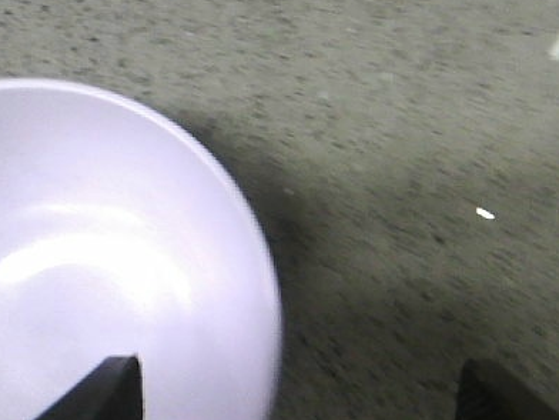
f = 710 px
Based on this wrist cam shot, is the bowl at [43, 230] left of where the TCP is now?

Yes.

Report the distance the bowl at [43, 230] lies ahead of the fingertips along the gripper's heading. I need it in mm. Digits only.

111

